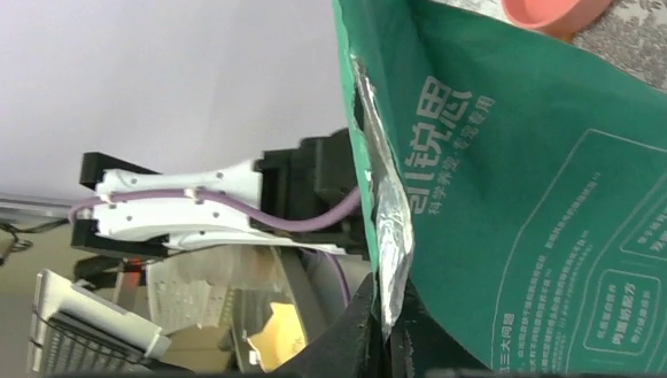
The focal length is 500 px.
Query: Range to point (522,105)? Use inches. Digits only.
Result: 6.7
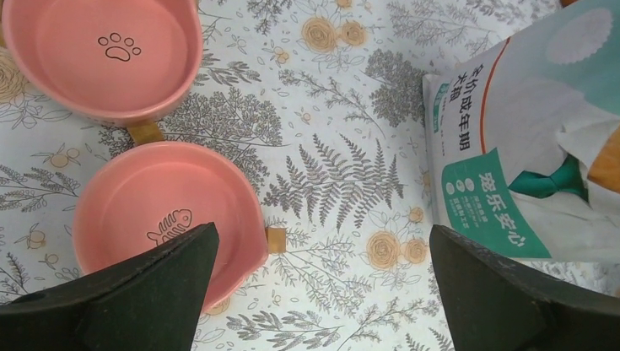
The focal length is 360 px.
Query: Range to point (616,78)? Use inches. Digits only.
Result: 8.2
